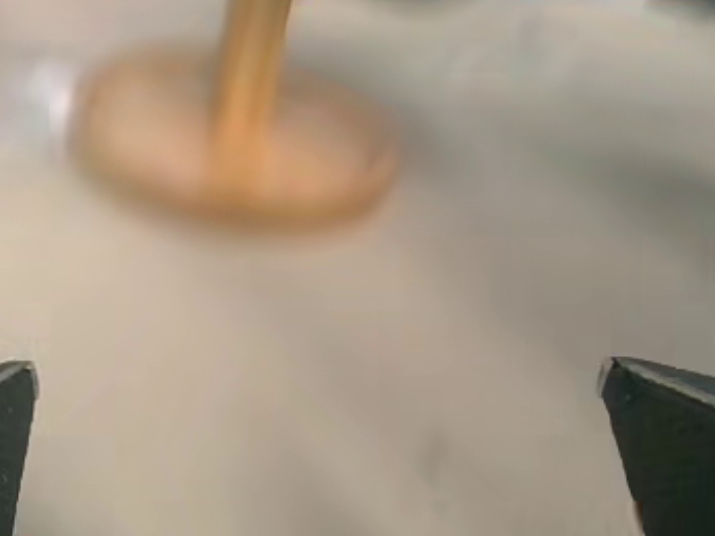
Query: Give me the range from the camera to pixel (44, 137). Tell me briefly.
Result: 0.276 m.
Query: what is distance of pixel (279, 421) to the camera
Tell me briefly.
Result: Maybe 0.194 m.
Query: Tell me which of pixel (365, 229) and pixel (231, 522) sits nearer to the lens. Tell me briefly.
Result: Should be pixel (231, 522).
